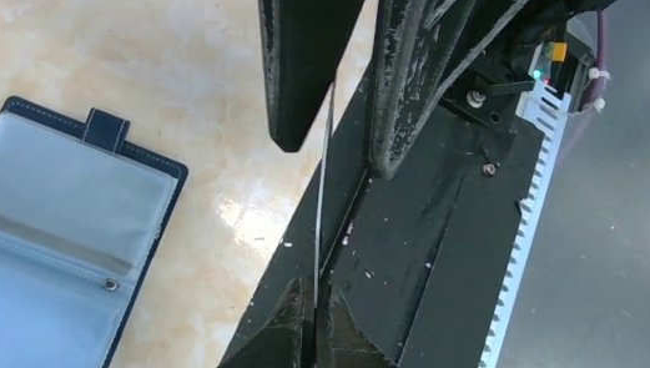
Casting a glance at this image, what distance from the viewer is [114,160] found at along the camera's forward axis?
0.29 m

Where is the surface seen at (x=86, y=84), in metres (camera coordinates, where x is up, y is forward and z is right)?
(0.057, 0.312, -0.137)

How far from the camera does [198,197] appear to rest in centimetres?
31.5

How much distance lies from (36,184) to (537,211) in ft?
1.07

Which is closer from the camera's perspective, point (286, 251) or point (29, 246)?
point (29, 246)

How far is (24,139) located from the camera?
276 millimetres

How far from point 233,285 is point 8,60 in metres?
0.18

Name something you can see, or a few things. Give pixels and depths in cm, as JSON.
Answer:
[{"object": "card holder", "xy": [11, 258], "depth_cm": 25.8}, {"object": "black strip", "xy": [398, 303], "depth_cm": 33.6}]

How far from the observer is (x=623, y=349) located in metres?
0.39

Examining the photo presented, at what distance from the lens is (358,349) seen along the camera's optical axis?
9.3 centimetres

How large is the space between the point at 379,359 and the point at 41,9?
31.4 cm

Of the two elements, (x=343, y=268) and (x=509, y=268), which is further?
(x=509, y=268)

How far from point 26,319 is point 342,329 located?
0.690ft

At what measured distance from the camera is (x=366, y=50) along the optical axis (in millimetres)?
392

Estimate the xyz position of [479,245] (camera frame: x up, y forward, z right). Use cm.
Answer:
(-4.2, 36.8, 10.6)

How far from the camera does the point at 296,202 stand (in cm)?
33.6

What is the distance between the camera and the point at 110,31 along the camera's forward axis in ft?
1.07

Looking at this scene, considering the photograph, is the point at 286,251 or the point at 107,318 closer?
the point at 107,318
